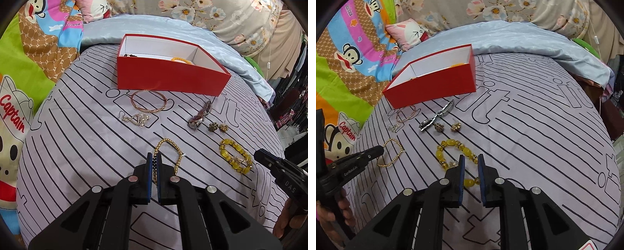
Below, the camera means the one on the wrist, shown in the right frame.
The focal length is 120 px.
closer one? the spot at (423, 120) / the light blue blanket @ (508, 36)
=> spot at (423, 120)
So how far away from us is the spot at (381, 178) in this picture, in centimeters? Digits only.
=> 16.5
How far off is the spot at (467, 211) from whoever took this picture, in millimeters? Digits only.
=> 119
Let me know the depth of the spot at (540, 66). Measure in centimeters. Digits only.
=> 27.1
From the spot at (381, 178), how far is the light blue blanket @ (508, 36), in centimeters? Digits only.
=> 69.0
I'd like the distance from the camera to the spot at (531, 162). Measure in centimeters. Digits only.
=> 14.0
